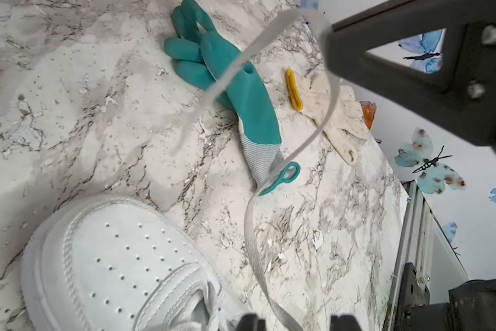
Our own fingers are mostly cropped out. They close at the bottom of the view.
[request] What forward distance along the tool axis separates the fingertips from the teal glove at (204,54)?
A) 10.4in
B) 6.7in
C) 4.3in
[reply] A
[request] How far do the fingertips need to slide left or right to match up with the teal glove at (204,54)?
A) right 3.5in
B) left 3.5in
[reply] B
